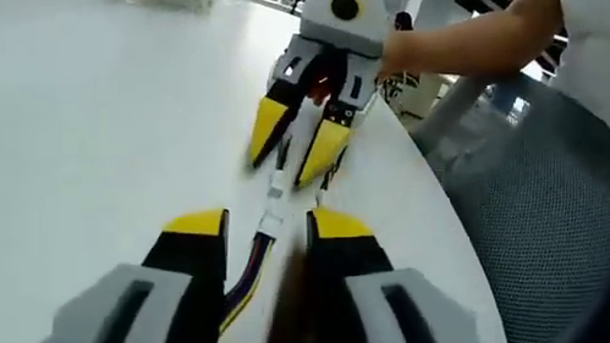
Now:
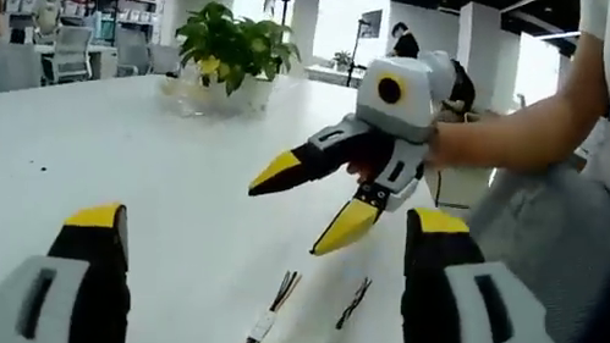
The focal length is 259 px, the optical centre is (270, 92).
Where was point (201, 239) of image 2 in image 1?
[145, 92]
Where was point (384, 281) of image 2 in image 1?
[356, 155]
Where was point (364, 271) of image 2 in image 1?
hidden
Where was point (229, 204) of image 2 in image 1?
[177, 66]
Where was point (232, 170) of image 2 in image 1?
[180, 43]
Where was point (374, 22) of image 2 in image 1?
out of view
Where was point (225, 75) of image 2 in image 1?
out of view
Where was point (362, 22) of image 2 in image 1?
out of view
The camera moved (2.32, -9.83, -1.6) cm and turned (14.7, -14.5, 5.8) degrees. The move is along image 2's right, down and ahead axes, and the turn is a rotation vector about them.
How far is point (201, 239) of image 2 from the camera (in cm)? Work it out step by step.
In image 1: (145, 92)
Lens distortion: too large to triangulate
Depth ~ 24.9 cm
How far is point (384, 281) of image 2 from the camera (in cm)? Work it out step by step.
In image 1: (356, 155)
Lens distortion: too large to triangulate
Depth ~ 20.0 cm
